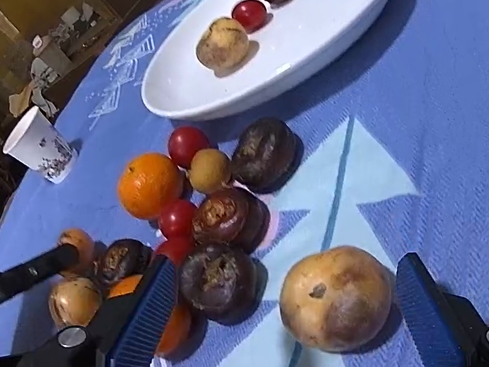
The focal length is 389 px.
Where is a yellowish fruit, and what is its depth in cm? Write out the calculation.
Position in the image: (224, 52)
Edge pixels: (207, 67), (242, 24)
Size in the image = √((242 − 207)² + (67 − 24)²) = 55 px
Real size ≈ 4.5 cm
Distance from the camera = focal length × real size / size in the image = 389 × 4.5 / 55 = 31.8 cm
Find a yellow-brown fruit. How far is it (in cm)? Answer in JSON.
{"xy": [337, 298], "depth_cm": 12.9}
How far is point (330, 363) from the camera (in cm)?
14.4
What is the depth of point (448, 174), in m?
0.17
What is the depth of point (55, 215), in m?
0.38
